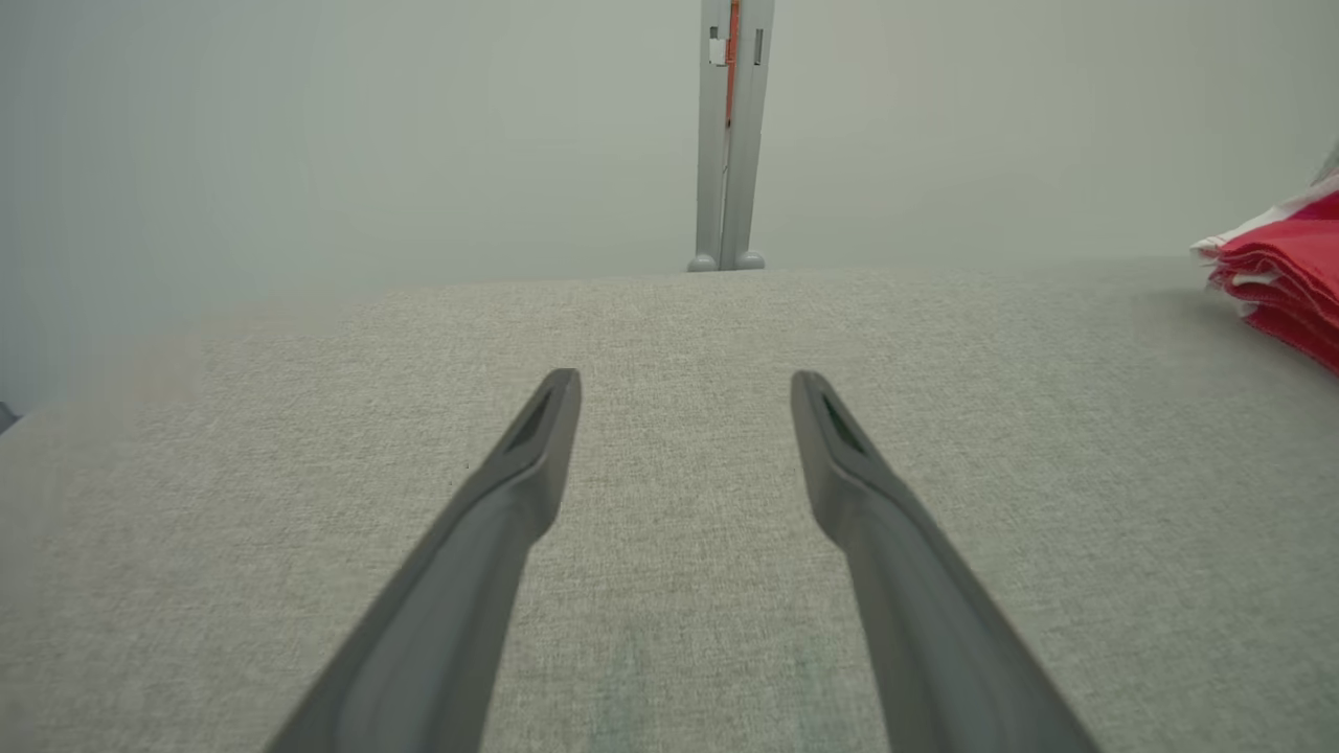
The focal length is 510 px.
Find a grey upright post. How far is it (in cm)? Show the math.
Position in the image: (731, 137)
Edges: (697, 134), (760, 137)
Span in the image = sqrt((760 - 697)^2 + (137 - 134)^2) = 63 px
Actual span: about 7.5 cm
Distance = focal length * actual span / span in the image = 510 * 7.5 / 63 = 60.7 cm
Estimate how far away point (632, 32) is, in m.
0.53
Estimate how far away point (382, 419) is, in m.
0.23
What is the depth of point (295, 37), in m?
0.49
